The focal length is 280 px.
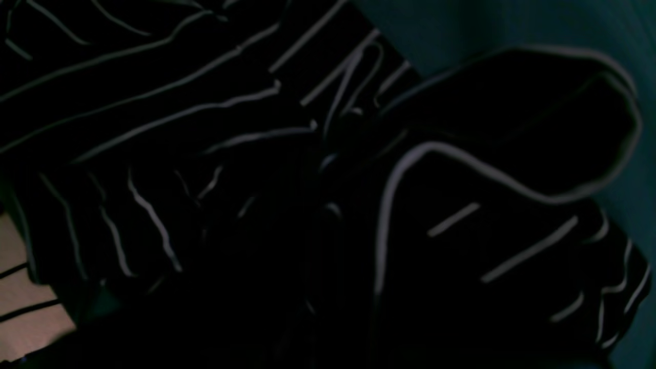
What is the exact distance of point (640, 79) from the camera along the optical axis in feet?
0.56

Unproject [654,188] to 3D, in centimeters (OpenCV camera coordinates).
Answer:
(19.4, 0.2, 16.3)

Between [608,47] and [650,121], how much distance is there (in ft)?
0.17

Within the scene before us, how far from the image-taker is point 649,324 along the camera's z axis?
15.6 centimetres

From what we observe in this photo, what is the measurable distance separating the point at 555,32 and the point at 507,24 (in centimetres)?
3.0

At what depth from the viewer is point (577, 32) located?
16.9cm

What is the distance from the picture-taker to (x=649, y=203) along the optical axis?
0.16 m

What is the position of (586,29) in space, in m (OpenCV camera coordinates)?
(0.158, -0.095, 0.169)

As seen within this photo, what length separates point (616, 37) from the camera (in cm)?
17.0

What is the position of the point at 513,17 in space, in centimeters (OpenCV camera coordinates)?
(11.2, -10.2, 16.9)

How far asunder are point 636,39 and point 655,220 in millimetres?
112

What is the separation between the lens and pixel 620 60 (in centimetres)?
16.9

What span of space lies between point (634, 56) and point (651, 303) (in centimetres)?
14.7

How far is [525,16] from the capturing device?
169 mm

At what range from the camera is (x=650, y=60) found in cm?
17.0

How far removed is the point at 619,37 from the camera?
17.0cm
